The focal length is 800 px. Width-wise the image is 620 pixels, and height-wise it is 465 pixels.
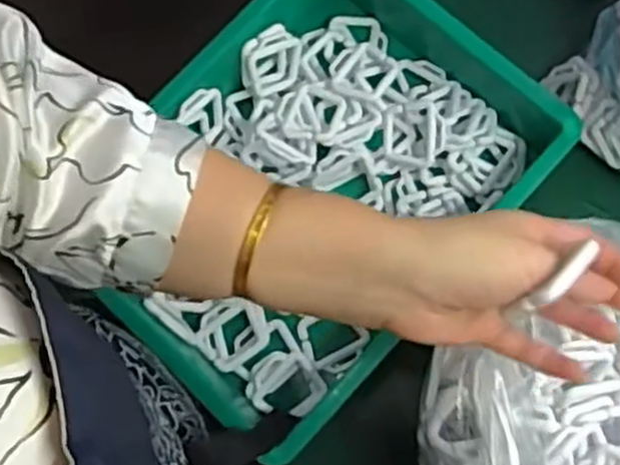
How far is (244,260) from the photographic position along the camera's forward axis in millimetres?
382

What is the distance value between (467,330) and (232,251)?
13.1 cm

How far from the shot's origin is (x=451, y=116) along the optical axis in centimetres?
65.3

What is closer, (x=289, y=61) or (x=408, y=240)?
(x=408, y=240)

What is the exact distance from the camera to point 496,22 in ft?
2.32

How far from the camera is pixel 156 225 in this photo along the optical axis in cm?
37.8

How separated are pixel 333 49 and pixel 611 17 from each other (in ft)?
0.76

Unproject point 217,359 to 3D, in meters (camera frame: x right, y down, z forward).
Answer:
(-0.073, 0.101, 0.643)

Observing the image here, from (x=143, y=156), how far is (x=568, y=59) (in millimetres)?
424

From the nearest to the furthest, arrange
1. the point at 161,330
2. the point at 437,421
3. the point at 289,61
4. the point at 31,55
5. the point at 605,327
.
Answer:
the point at 31,55 → the point at 605,327 → the point at 437,421 → the point at 161,330 → the point at 289,61

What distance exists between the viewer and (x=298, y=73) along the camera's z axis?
0.69 meters

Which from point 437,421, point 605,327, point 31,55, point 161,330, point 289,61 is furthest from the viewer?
point 289,61

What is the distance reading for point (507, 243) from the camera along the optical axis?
0.38 metres

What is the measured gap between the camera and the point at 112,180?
14.48 inches

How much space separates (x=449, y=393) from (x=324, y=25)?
1.142 feet

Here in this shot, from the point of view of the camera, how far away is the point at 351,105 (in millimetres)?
657

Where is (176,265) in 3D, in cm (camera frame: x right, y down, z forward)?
(-6.4, 1.6, 38.9)

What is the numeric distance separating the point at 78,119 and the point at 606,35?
17.40 inches

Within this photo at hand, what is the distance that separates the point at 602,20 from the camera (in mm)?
655

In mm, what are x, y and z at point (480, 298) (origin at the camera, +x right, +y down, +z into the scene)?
(82, 32, 384)

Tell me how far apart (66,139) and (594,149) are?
0.45m

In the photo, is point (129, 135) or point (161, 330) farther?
point (161, 330)

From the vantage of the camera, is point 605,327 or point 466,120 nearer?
point 605,327
